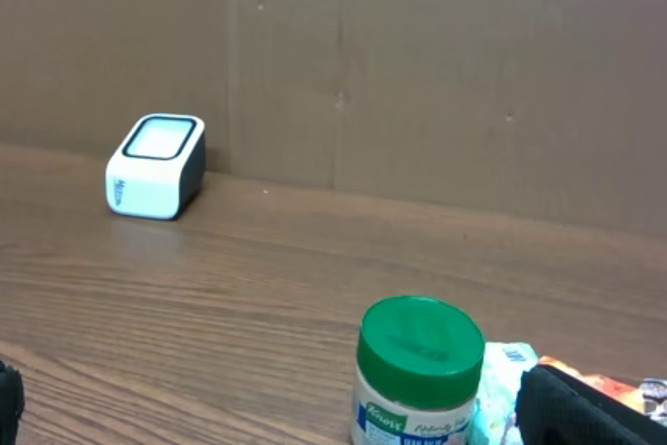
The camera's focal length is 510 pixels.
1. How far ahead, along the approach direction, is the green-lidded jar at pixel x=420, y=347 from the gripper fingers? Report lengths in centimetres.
approximately 13.3cm
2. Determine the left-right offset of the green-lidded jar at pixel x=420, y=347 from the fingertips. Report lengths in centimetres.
right: 7.1cm
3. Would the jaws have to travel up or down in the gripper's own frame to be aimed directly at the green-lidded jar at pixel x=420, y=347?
down
